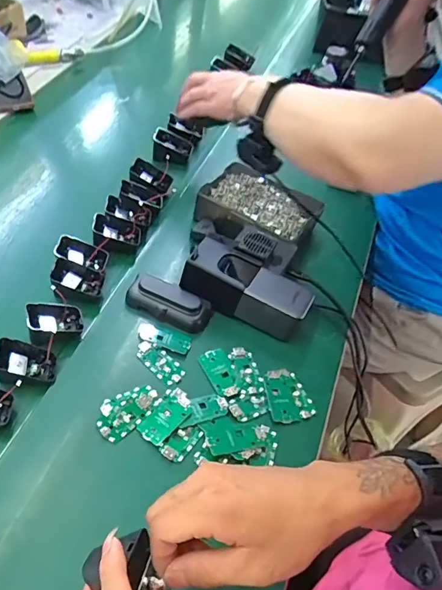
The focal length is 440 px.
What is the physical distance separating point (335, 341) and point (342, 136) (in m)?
0.233

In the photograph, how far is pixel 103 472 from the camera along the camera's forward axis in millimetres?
397

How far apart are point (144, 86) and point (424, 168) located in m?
0.970

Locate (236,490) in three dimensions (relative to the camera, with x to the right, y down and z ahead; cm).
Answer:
(0.9, 12.2, 25.9)

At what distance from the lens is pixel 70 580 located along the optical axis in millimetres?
335

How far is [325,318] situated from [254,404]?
0.176 m

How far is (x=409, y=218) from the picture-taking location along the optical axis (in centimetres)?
76.3

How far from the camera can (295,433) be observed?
1.611 ft

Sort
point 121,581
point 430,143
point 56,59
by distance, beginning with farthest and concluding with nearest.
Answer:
point 56,59
point 430,143
point 121,581

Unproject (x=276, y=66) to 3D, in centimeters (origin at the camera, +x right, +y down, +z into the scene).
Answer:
(10.0, -49.2, 117.0)

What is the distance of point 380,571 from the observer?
0.405 metres

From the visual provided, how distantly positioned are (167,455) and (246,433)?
0.088 meters

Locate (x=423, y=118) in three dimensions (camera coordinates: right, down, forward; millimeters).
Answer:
(201, -172, 568)

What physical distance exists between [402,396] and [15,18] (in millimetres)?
1165

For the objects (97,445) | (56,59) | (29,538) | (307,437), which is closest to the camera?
(29,538)

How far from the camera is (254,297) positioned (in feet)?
1.839

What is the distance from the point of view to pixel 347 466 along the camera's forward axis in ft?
1.030

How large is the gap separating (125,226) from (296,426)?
14.52 inches

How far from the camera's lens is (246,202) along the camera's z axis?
72.0 centimetres

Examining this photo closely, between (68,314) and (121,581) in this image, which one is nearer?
(121,581)

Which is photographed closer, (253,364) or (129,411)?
(129,411)

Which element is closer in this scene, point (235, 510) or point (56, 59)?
point (235, 510)

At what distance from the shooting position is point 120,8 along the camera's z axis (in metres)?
1.291
